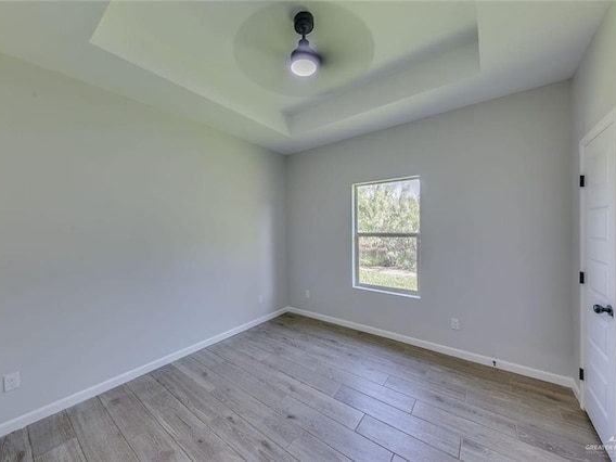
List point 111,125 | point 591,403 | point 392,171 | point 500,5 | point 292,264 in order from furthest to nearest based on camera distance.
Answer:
point 292,264 > point 392,171 > point 111,125 > point 591,403 > point 500,5

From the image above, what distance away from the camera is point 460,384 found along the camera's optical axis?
230 cm

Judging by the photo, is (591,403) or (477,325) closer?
(591,403)

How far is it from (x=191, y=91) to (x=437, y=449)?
3.25m

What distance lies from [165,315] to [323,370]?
172cm

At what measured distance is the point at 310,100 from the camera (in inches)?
117

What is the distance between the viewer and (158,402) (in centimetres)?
207

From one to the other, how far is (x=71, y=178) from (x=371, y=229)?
3.16m

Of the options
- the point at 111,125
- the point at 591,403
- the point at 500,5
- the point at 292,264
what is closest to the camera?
the point at 500,5

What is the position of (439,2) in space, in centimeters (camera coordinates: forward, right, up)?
(172, 86, 150)

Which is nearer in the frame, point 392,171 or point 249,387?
point 249,387

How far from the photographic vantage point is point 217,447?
1661 mm

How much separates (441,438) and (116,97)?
3716mm

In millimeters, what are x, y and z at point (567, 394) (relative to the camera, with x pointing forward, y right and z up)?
(2161, 2103, -1325)

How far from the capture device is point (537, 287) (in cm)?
238

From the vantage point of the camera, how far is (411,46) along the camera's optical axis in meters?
2.14

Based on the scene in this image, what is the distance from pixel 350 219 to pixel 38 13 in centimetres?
322

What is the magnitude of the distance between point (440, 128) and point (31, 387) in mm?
4254

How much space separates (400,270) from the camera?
3225mm

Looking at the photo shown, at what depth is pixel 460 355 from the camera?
2.75 meters

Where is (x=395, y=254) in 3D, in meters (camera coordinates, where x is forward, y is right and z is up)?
(3.28, 1.09, -0.29)

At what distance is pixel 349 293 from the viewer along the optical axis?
3580mm

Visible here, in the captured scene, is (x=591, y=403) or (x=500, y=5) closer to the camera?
(x=500, y=5)
